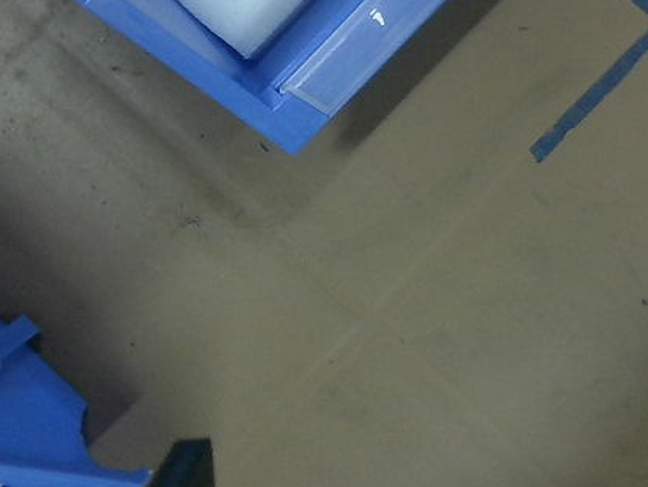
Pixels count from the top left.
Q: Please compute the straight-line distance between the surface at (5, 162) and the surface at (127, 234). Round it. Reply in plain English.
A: About 0.08 m apart.
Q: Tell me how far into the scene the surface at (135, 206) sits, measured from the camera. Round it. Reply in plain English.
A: I'd say 0.43 m.
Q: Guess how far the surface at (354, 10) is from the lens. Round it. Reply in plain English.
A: Roughly 0.34 m from the viewpoint.
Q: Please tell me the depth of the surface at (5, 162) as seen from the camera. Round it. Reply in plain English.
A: Looks like 0.43 m.
